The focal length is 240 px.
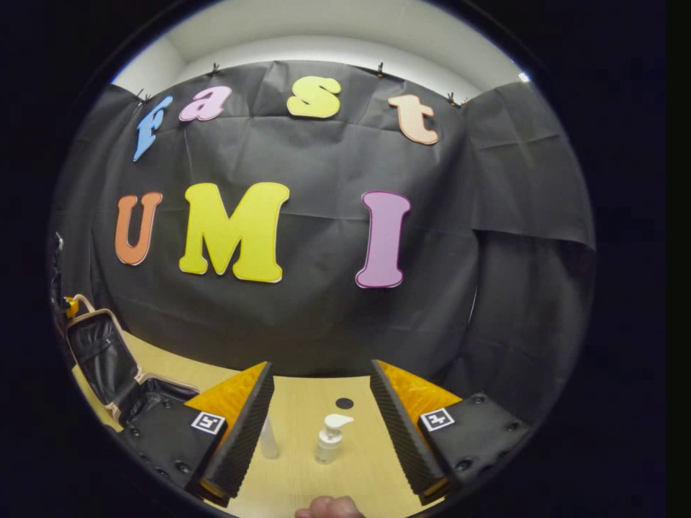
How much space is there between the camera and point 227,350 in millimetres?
697

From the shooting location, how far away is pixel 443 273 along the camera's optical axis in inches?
32.35

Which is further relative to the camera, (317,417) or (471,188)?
(471,188)

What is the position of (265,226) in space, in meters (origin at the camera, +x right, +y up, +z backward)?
(-0.236, 0.114, -0.680)

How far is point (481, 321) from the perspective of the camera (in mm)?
822

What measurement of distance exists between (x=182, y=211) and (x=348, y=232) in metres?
0.56

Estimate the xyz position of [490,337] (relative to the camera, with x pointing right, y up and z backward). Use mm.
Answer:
(593, -328, -767)

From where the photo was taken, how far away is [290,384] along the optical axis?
0.68 metres

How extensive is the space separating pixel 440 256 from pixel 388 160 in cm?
42.0

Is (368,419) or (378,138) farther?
(378,138)

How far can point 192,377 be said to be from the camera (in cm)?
58.1

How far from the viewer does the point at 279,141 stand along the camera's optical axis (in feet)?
2.22

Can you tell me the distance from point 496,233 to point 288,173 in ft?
2.68

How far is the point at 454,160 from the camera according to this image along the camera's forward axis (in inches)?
32.23

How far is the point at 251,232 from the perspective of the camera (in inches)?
26.56

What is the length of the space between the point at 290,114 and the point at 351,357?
3.279ft

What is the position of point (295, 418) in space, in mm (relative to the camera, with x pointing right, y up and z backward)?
(-125, -501, -505)

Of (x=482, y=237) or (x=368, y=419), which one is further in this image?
(x=482, y=237)

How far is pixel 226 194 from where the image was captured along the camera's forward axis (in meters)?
0.67

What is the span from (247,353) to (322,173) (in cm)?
72.8

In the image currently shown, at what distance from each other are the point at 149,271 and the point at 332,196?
0.72 meters
